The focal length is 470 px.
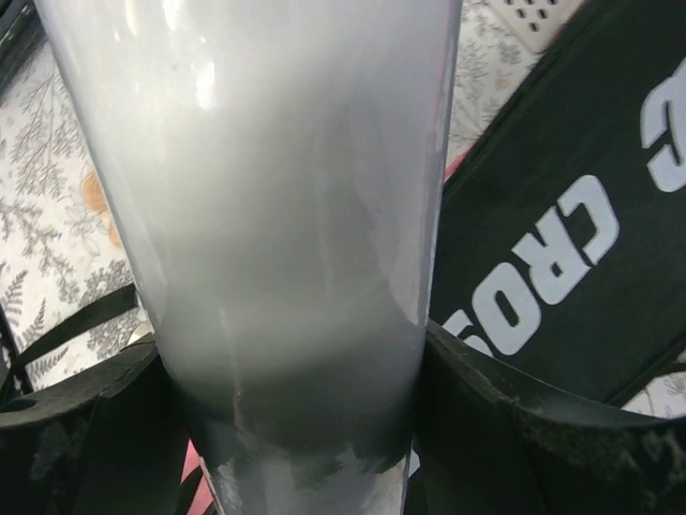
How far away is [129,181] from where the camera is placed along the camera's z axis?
2.67 inches

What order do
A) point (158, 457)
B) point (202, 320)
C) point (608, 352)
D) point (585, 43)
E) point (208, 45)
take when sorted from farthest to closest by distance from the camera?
point (608, 352)
point (585, 43)
point (158, 457)
point (202, 320)
point (208, 45)

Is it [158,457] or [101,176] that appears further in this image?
[158,457]

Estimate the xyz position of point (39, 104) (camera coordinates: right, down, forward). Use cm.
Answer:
(-25.8, -13.0, 37.2)

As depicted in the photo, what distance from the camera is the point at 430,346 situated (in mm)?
114

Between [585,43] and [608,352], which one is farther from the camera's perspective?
[608,352]

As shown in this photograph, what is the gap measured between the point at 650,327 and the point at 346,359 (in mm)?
324

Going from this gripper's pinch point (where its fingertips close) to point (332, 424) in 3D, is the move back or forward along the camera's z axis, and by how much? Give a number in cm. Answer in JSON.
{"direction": "back", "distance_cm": 5.5}

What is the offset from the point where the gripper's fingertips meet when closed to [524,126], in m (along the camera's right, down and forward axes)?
(0.130, -0.105, 0.161)

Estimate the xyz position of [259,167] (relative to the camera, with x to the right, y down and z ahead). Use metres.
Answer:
(-0.011, -0.012, 0.063)

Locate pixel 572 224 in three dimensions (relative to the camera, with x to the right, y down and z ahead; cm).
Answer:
(15.9, -2.3, 33.4)

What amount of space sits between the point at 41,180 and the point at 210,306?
14.61 inches

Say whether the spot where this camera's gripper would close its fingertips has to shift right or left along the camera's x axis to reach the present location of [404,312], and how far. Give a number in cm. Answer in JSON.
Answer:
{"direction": "right", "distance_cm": 2.5}

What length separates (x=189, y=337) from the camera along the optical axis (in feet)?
0.271

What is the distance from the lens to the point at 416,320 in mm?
96

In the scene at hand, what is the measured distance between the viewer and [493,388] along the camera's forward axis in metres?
0.086

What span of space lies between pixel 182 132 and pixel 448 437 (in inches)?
3.26

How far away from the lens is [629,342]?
12.99 inches

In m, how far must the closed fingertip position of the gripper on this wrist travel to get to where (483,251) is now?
0.208

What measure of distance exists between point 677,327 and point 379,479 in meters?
0.310

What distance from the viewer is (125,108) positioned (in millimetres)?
61

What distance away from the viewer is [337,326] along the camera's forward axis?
80 millimetres

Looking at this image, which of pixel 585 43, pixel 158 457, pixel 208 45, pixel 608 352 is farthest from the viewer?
pixel 608 352

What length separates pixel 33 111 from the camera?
1.216 feet

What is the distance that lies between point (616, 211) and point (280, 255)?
1.101 feet

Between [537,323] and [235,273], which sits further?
[537,323]

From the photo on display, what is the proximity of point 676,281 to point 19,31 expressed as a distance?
535 millimetres
